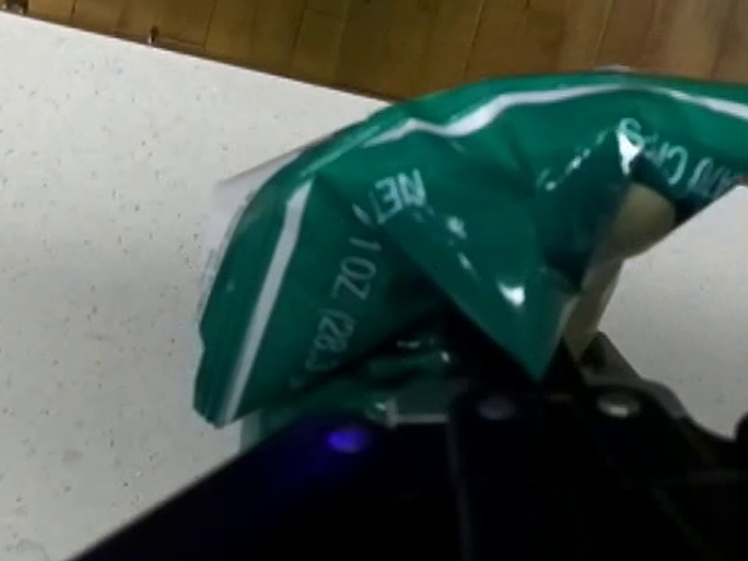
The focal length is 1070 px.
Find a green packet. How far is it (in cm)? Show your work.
Position in the image: (440, 211)
Edges: (476, 84), (520, 362)
Apparent size = √((520 − 476)² + (362 − 84)²) = 281 px
Actual size ≈ 3.9 cm
Distance = focal length × actual size / apparent size = 1070 × 3.9 / 281 = 14.9 cm
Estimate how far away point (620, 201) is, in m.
0.14
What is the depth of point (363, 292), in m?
0.14
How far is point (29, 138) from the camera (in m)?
0.54
